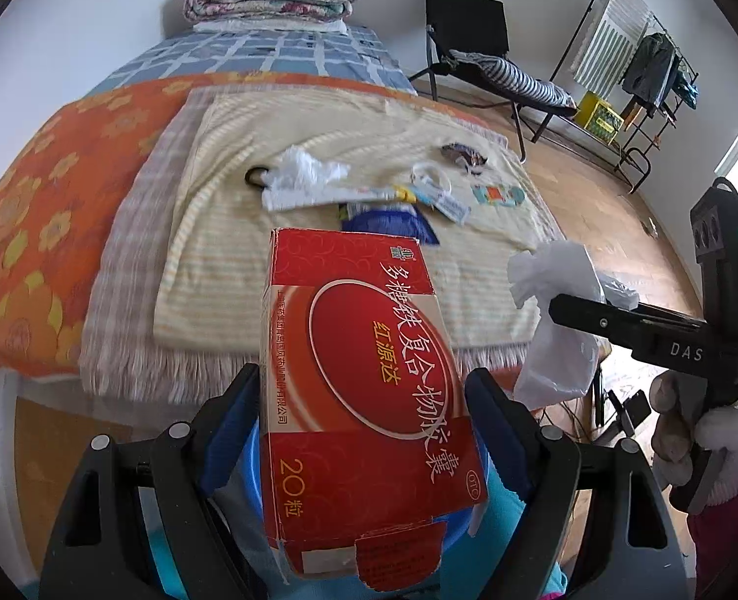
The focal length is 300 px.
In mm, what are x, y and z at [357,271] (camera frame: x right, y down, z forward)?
(-5, -13, 138)

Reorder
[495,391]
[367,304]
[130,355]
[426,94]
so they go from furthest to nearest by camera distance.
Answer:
[426,94]
[130,355]
[367,304]
[495,391]

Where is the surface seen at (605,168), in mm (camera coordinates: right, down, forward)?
(2077, -1116, 1866)

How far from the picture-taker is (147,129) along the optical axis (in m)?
0.341

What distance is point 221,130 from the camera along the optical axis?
1.122ft

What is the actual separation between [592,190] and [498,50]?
102.8 centimetres

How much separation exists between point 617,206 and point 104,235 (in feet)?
8.111

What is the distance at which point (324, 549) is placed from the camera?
0.070 m

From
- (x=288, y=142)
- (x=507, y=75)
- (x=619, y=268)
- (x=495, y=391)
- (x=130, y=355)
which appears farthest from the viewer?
(x=619, y=268)

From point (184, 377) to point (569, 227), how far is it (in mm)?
1415

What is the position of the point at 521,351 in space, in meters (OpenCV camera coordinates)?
(0.170, 0.059, 0.306)

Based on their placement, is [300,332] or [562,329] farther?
[562,329]

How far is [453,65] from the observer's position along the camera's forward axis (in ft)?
2.841

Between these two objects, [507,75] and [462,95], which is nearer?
[507,75]

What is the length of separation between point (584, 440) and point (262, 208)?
0.902 meters

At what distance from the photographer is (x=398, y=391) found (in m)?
0.108

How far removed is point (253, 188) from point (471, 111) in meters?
1.715

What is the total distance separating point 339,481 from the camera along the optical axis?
8.4 centimetres

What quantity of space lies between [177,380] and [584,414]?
908mm

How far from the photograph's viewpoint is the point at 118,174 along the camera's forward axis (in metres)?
0.285

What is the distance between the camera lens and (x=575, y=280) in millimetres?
154

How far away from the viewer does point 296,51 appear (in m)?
0.691

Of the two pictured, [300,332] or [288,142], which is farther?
[288,142]
